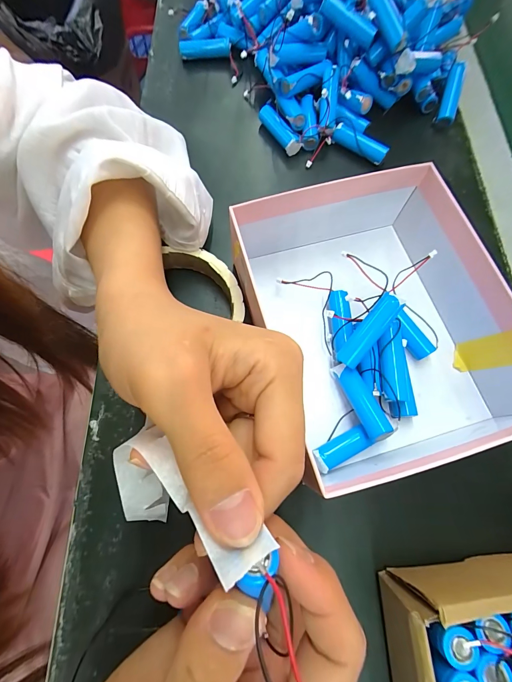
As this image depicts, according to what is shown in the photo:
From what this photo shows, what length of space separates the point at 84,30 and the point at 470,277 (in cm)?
78.0

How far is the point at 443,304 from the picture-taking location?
226mm

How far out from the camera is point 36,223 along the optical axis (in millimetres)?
208

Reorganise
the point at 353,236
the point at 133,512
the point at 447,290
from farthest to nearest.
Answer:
the point at 353,236 → the point at 447,290 → the point at 133,512

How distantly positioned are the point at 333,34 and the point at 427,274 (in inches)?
8.61

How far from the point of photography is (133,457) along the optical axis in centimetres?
11.2

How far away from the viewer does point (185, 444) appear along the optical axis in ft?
0.290

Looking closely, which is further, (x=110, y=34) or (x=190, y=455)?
(x=110, y=34)

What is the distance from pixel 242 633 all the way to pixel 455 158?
0.358 metres

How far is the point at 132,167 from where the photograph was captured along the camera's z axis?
0.534 feet

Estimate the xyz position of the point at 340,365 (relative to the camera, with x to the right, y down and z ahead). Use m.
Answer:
(0.054, 0.016, 0.197)

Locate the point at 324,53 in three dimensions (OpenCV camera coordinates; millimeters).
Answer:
(59, -249, 270)

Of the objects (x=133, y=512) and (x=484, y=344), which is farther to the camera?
(x=484, y=344)

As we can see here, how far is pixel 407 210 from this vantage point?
0.745 ft

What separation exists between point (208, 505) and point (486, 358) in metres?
0.189

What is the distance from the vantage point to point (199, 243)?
0.214 meters

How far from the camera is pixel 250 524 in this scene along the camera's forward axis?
0.292ft

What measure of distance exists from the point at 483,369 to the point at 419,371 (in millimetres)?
36

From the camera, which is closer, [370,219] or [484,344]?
[484,344]

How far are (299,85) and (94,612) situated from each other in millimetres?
393

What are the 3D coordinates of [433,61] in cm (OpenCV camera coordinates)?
(15.6, -24.5, 27.4)

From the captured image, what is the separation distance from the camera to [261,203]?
0.617ft

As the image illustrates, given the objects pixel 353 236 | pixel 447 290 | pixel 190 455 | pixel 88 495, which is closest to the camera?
pixel 190 455
